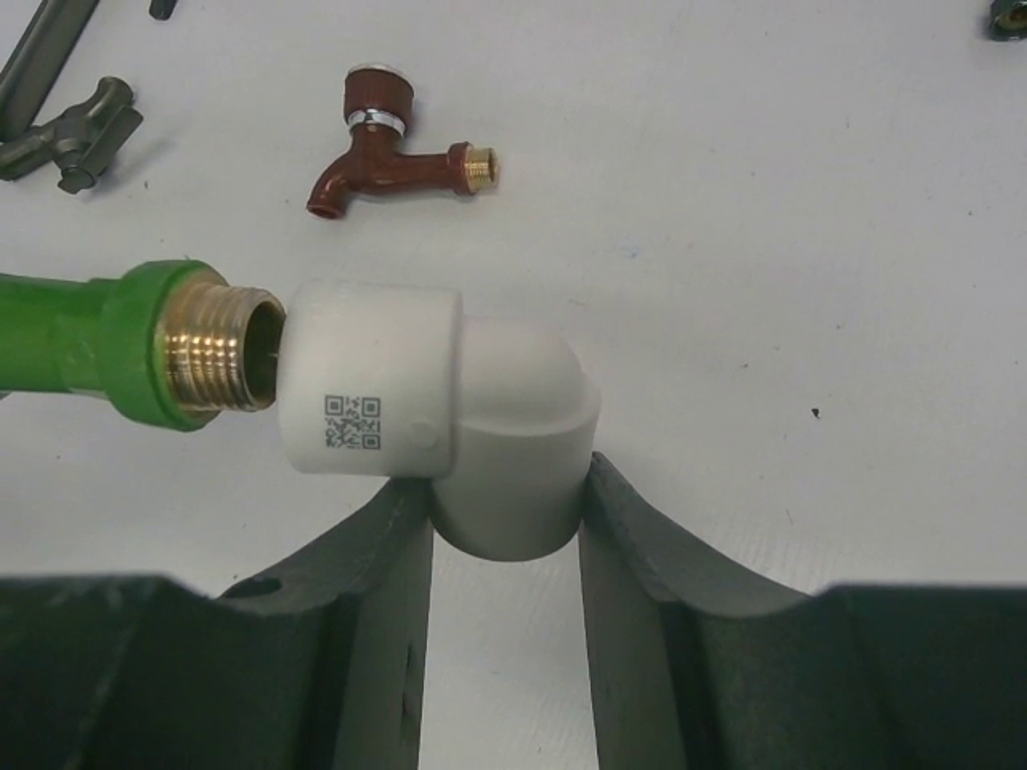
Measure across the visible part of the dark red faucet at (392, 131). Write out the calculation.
Real size ≈ 6.8 cm
Endpoints: (381, 67), (403, 192)
Apparent size = √((403 − 381)² + (192 − 67)²) = 127 px
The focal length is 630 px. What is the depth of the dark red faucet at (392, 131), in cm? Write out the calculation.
Distance = focal length × real size ÷ apparent size = 630 × 6.8 ÷ 127 = 33.7 cm
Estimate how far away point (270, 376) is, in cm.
11.0
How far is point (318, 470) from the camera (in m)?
0.114
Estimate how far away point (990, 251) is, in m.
0.278
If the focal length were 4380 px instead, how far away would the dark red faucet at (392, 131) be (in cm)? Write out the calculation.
Distance = focal length × real size ÷ apparent size = 4380 × 6.8 ÷ 127 = 234.5 cm
